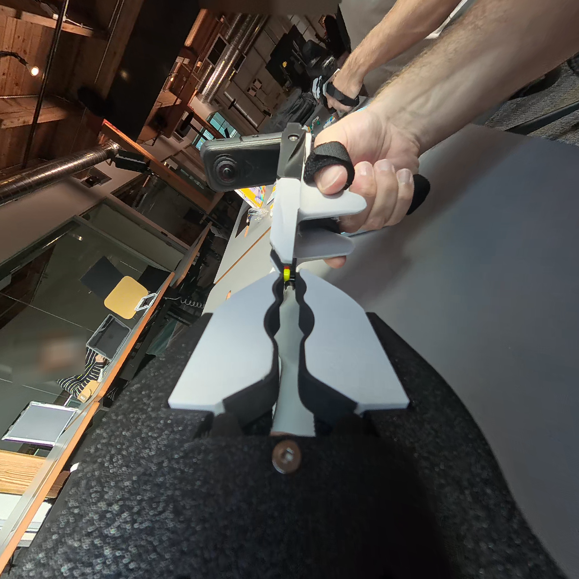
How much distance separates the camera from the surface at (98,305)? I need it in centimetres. 382.8 centimetres.
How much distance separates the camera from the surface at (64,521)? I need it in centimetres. 4.5 centimetres.
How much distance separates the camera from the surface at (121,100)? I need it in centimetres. 411.1 centimetres.
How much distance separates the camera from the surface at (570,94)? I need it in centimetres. 106.6 centimetres.
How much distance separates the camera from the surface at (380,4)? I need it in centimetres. 69.2 centimetres.
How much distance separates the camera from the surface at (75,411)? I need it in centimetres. 187.8 centimetres.
